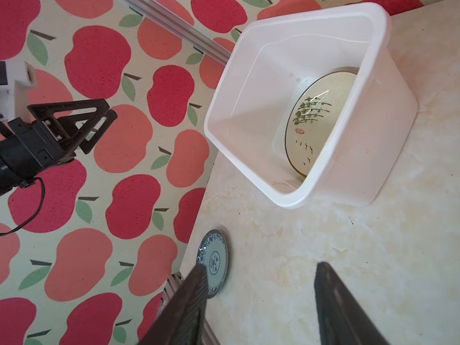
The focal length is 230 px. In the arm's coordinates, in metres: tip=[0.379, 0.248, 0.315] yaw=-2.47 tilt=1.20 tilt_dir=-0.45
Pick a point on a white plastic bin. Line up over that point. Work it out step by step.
White plastic bin: pixel (292, 48)
Spot straight below the gripper: (453, 283)
Offset right in the picture ≈ -0.098 m
Offset up in the picture ≈ 0.364 m
Picture right, in the arm's axes = (cos(yaw), sin(yaw)) = (cos(-2.47), sin(-2.47)) = (-0.783, -0.622)
Picture up, in the arm's axes = (-sin(yaw), cos(yaw)) = (0.622, -0.783)
Move = offset right × picture right + offset up × picture up = -0.098 × (-0.783, -0.622) + 0.364 × (0.622, -0.783) = (0.303, -0.224) m
New position = tip + move = (0.379, 0.248) + (0.303, -0.224) = (0.682, 0.024) m
Length of the move = √(0.303² + (-0.224)²) = 0.377 m
Lined up before moving (within 0.02 m)? 0.377 ≥ 0.02, so no
